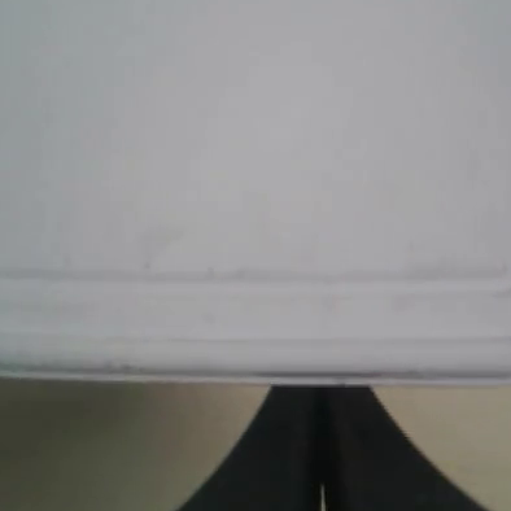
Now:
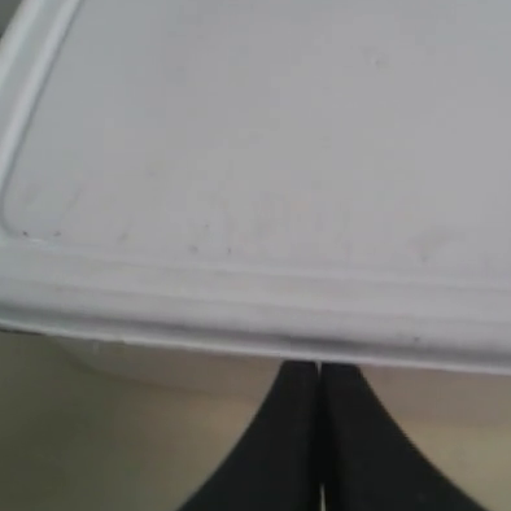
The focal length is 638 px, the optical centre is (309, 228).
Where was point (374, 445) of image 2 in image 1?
on the gripper
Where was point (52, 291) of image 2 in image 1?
out of view
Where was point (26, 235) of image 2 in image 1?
out of view
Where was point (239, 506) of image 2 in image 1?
on the gripper
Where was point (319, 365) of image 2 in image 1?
on the gripper
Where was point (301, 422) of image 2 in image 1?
on the gripper
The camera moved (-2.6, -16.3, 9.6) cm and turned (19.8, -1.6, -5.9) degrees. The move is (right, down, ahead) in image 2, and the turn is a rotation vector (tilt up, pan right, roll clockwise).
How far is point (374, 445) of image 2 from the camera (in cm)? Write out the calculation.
Match in image 1: it moves with the camera, so can't triangulate
Depth ≈ 8.5 cm
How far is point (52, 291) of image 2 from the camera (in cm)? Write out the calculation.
Match in image 1: out of view, so can't triangulate
Depth ≈ 12.4 cm
